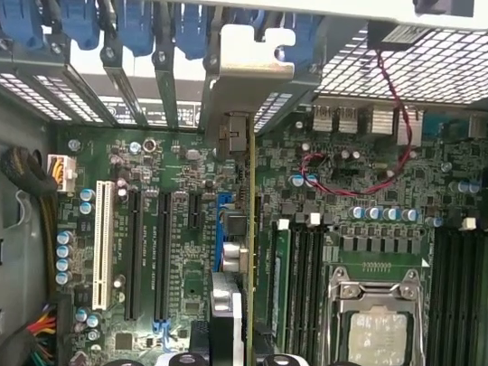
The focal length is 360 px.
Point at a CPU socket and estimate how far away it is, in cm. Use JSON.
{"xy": [376, 330], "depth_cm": 25.6}
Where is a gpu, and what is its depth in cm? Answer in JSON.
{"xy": [229, 317], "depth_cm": 12.6}
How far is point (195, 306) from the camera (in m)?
0.25
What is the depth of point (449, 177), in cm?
26.4
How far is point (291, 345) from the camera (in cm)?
25.7
